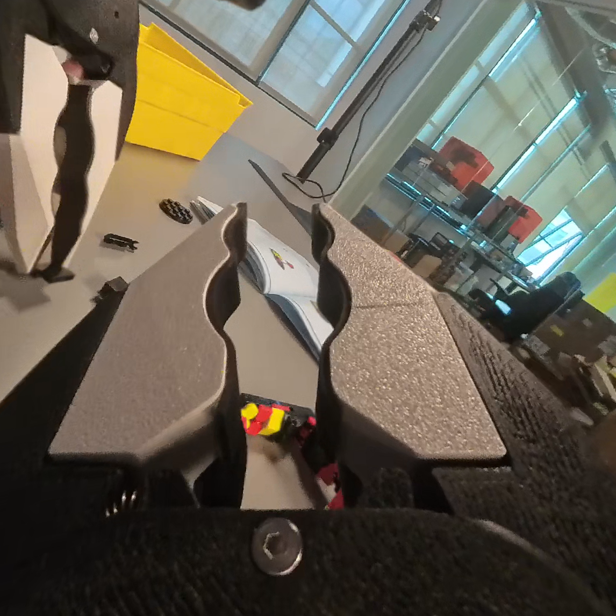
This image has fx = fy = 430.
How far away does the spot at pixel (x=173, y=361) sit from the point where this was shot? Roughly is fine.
About 0.08 m

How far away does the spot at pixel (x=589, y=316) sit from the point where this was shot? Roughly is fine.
About 3.71 m

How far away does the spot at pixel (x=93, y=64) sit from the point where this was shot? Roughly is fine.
About 0.19 m

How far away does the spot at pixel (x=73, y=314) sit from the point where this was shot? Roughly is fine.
About 0.21 m

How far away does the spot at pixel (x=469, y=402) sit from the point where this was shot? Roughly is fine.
About 0.08 m

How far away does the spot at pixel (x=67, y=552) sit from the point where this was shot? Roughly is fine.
About 0.05 m

